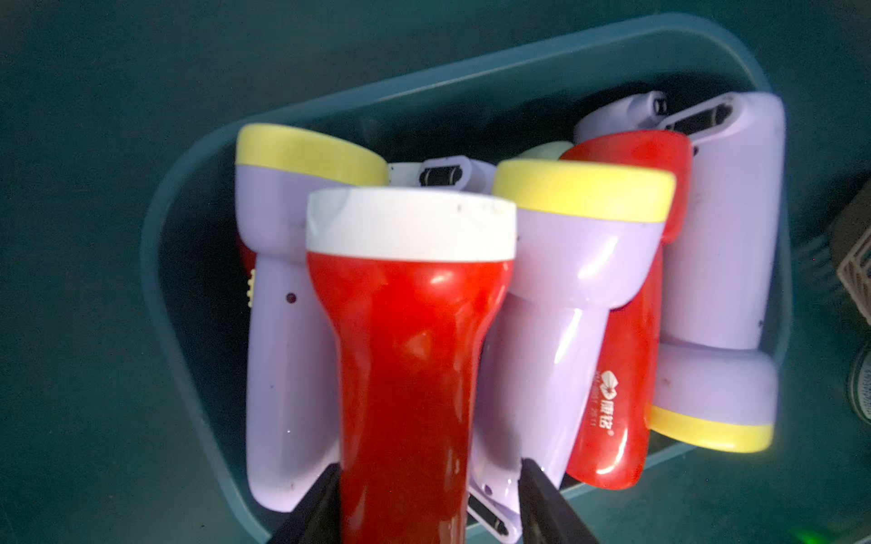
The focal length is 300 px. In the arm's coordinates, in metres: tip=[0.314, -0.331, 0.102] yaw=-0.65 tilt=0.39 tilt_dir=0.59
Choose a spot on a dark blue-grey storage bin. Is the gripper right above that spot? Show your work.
Dark blue-grey storage bin: at (485, 106)
Going straight down, the gripper lands at: (431, 454)
Gap right in the picture ≈ 0.027 m
Gap up in the picture ≈ 0.113 m
Picture right, in the arm's axes = (cos(yaw), sin(yaw)) = (cos(-0.65), sin(-0.65)) = (0.796, -0.605)
Picture up, in the arm's axes = (-sin(yaw), cos(yaw)) = (0.605, 0.796)
Move = gap right * picture right + gap up * picture up = 0.027 * (0.796, -0.605) + 0.113 * (0.605, 0.796) = (0.090, 0.074) m
New position = tip + move = (0.314, -0.331) + (0.090, 0.074) = (0.404, -0.257) m
Distance to move = sqrt(0.090^2 + 0.074^2) = 0.117 m
Lined up (within 0.02 m)? 0.117 >= 0.02, so no
